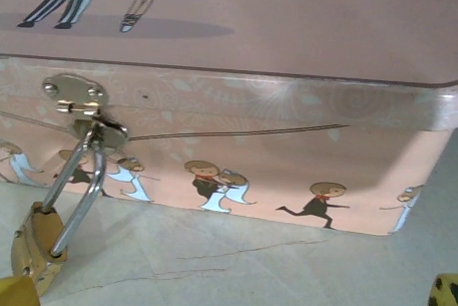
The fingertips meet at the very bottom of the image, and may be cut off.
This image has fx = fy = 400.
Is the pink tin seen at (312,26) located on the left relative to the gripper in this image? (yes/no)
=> no
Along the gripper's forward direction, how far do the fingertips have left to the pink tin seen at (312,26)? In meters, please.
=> 0.058 m
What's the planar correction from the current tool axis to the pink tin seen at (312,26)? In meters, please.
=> right: 0.025 m, up: 0.052 m
